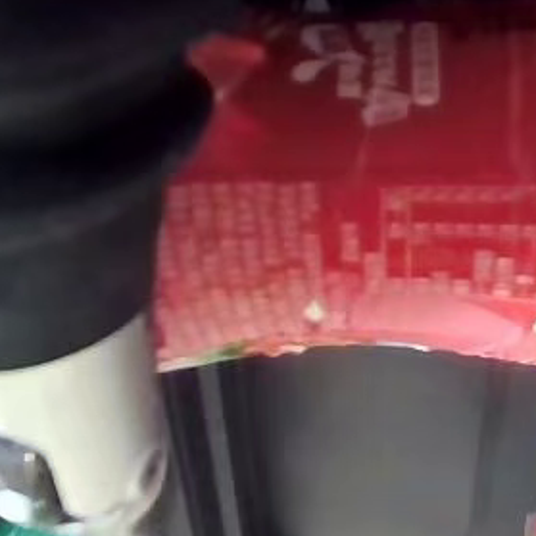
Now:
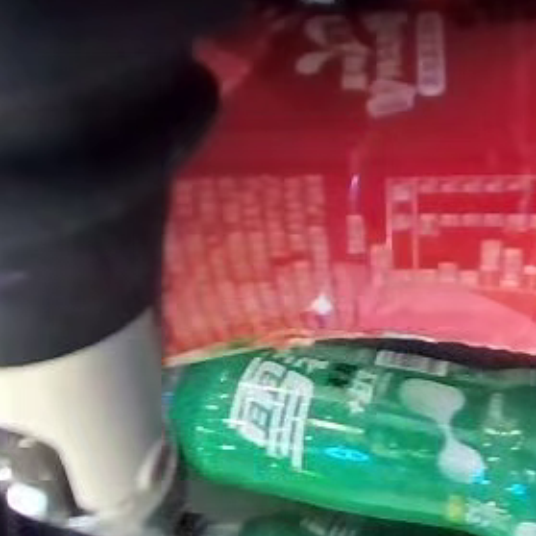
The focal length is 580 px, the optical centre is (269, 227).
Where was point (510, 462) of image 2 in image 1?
hidden
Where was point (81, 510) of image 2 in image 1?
on the gripper
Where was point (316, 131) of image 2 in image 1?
moved
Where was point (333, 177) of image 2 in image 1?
moved
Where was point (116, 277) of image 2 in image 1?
on the gripper
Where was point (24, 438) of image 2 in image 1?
on the gripper
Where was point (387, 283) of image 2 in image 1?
moved
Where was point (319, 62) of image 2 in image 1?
moved
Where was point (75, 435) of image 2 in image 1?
on the gripper
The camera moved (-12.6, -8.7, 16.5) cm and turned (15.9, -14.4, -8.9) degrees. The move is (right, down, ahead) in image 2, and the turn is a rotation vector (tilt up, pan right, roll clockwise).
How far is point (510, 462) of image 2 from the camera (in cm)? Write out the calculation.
Same point in image 1: hidden, so can't triangulate
Depth ≈ 19.9 cm
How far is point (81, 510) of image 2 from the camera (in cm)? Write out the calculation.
Same point in image 1: it moves with the camera, so can't triangulate
Depth ≈ 8.1 cm
